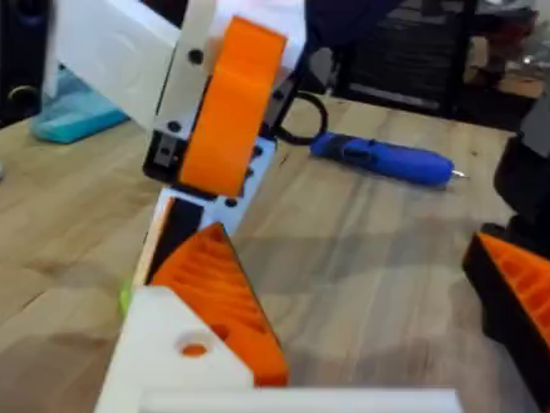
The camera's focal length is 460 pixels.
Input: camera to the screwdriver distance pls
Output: 62.8 cm
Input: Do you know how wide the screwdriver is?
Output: 4.2 cm
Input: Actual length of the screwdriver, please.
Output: 22.8 cm
